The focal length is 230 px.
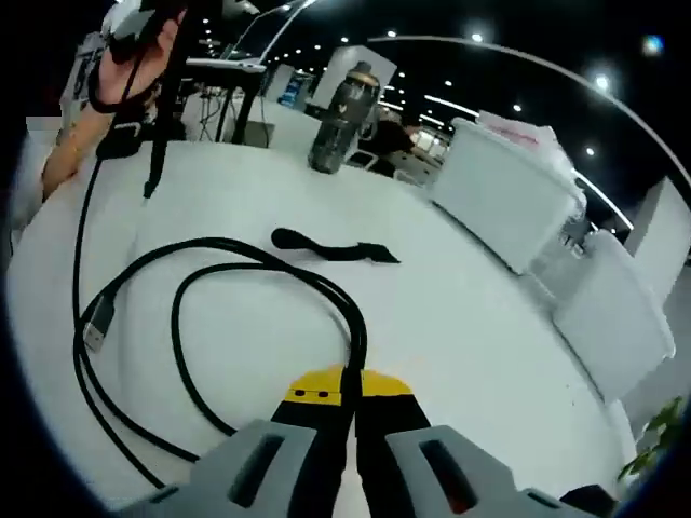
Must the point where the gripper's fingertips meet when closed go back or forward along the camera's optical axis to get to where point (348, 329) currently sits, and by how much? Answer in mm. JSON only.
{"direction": "forward", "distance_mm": 25}

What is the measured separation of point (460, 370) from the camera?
162 mm

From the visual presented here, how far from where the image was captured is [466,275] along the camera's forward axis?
0.32 meters

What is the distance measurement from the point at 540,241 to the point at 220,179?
63.4cm

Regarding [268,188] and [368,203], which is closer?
[268,188]

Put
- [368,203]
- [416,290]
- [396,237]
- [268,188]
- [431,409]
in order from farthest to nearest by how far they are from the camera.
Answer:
[368,203] > [396,237] > [268,188] > [416,290] > [431,409]

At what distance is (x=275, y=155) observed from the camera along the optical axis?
0.40 metres

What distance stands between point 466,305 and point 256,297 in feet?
0.76

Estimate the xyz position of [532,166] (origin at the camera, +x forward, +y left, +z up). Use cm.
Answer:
(38.3, -40.9, 21.7)

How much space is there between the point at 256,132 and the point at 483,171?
1.79 metres

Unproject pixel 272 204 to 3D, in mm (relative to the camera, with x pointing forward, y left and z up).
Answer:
(244, 97, 63)

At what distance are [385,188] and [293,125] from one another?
5.446ft

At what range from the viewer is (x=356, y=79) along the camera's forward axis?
0.33 meters

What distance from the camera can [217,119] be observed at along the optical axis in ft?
3.93

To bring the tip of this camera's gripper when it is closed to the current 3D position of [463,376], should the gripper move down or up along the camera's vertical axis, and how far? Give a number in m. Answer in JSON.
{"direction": "down", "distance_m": 0.042}

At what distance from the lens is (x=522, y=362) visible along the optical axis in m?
0.21

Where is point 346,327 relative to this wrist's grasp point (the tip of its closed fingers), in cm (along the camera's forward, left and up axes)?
(2.6, 1.9, 0.8)

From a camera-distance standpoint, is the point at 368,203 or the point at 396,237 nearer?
the point at 396,237

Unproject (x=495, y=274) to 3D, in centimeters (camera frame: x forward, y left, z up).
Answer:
(40.3, -28.0, -3.1)

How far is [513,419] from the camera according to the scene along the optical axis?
132 mm

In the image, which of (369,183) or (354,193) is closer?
(354,193)

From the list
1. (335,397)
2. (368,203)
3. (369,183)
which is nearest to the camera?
(335,397)

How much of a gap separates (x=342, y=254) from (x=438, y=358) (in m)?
0.13

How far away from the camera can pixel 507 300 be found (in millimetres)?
332

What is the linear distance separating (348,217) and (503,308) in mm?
274

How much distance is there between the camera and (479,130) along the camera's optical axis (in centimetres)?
46.7

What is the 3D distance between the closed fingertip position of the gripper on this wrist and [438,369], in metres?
0.07
